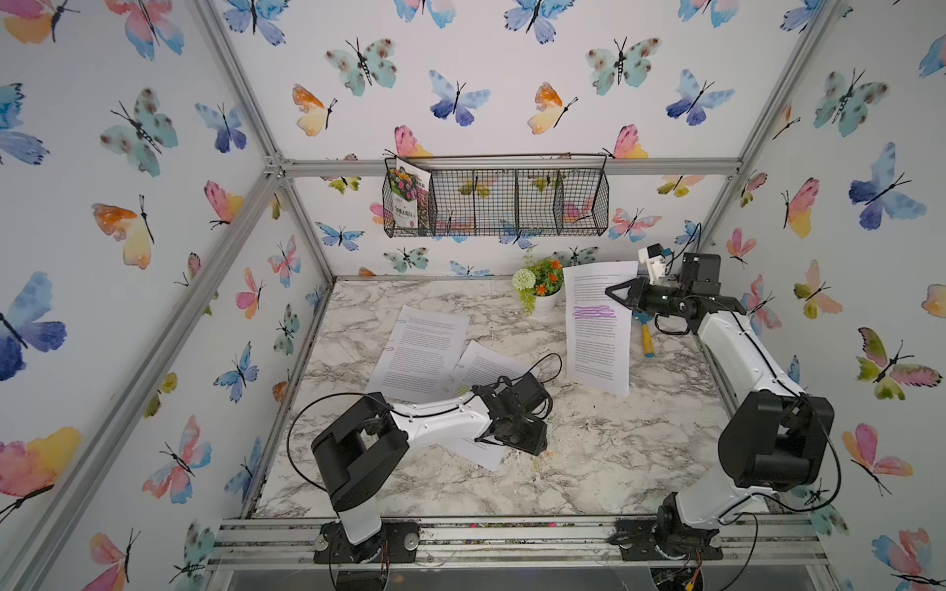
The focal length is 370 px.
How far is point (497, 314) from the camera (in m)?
1.14
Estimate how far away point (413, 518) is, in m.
0.78
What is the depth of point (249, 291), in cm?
89.3
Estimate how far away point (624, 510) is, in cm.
79.6
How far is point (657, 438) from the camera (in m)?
0.90
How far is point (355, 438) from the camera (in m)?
0.50
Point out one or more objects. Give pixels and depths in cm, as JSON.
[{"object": "seed packet in basket", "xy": [407, 183], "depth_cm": 90.1}, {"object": "black wire basket", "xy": [535, 193], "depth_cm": 98.7}]
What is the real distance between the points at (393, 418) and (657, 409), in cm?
73.1
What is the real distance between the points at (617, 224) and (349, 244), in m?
0.83
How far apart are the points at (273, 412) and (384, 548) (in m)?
0.48
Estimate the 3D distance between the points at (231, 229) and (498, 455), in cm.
76.3
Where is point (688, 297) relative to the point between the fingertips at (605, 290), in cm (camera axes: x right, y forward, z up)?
8.5, -19.5, -2.5
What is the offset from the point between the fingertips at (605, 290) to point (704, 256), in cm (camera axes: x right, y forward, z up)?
12.1, -18.1, 5.0
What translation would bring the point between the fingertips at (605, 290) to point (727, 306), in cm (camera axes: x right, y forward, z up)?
13.4, -22.6, -4.0
